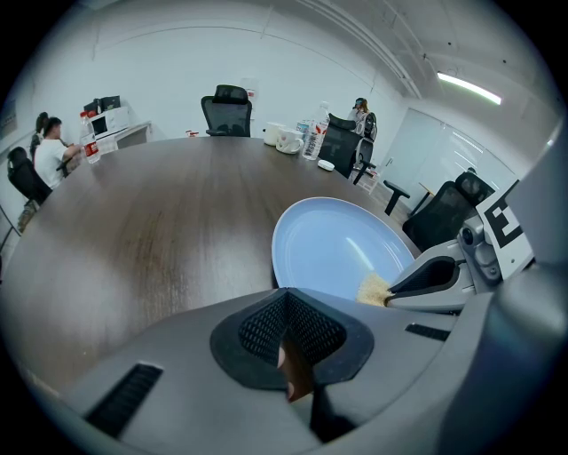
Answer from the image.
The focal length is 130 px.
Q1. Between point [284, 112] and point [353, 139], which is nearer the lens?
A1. point [353, 139]

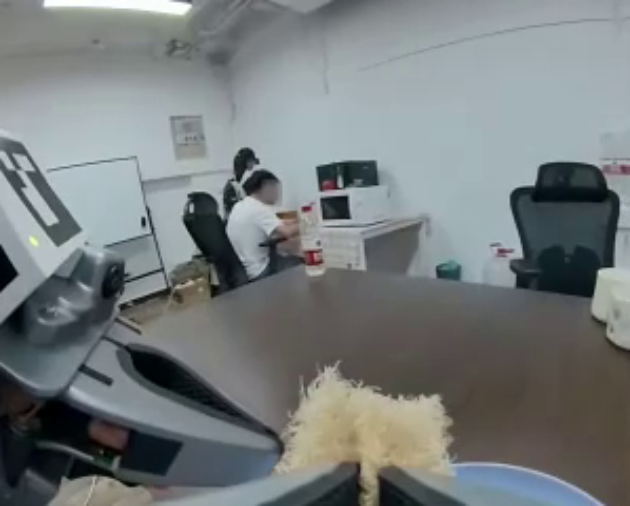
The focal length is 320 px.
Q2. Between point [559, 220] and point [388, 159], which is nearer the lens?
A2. point [559, 220]

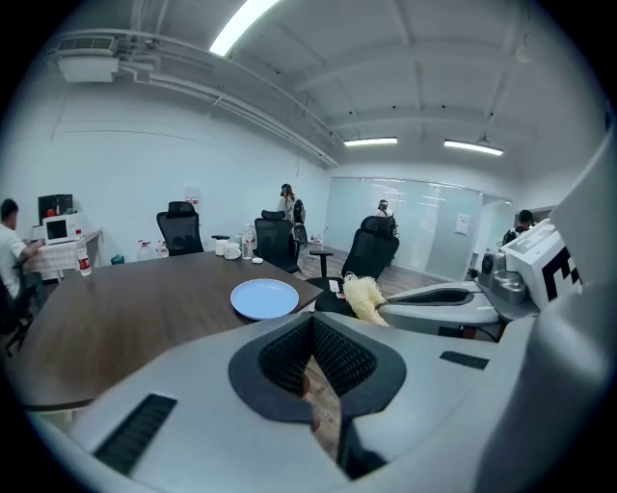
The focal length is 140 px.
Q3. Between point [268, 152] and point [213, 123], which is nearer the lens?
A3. point [213, 123]

